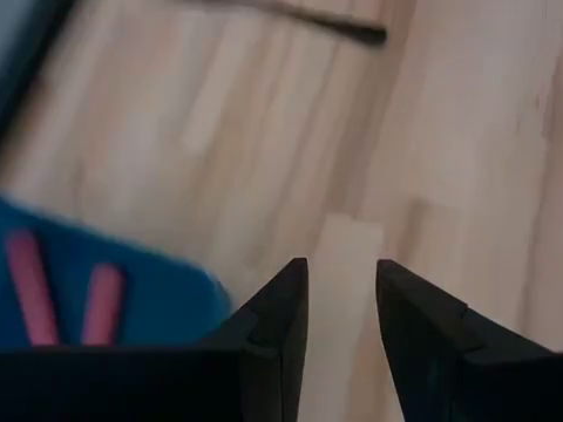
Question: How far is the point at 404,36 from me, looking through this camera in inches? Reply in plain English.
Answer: The point at 404,36 sits about 11.2 inches away.

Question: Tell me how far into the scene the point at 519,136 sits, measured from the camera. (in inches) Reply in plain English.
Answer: Around 9.9 inches.

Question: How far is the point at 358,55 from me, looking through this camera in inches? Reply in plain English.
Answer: It's roughly 11.3 inches from the lens.

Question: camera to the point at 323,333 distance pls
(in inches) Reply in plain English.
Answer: Somewhere near 9.4 inches.

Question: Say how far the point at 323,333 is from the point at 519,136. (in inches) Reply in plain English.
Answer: Estimated: 7.5 inches.

